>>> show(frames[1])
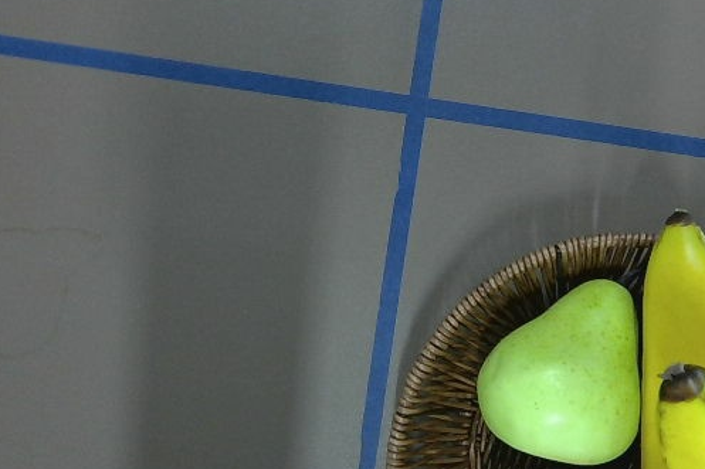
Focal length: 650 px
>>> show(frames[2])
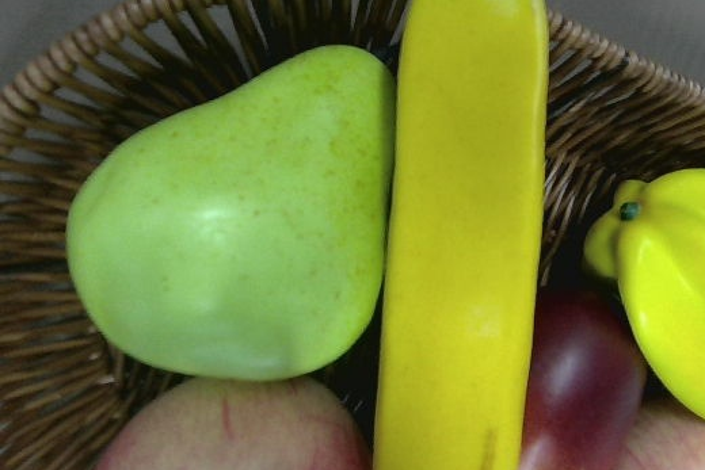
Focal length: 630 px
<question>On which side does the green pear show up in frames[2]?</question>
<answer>left</answer>
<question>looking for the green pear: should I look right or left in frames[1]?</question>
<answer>right</answer>
